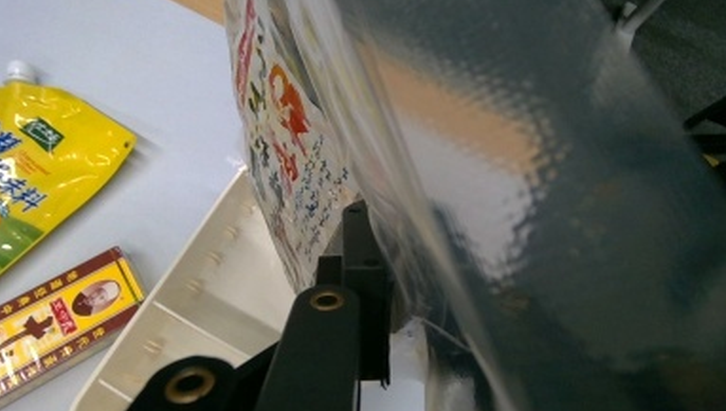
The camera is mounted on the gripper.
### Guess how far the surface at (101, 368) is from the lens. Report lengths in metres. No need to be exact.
Roughly 0.25 metres.

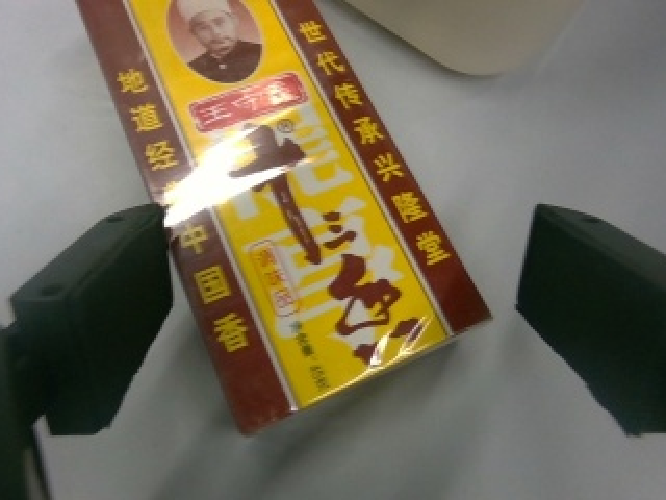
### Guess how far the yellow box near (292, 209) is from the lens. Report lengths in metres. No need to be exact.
Roughly 0.10 metres.

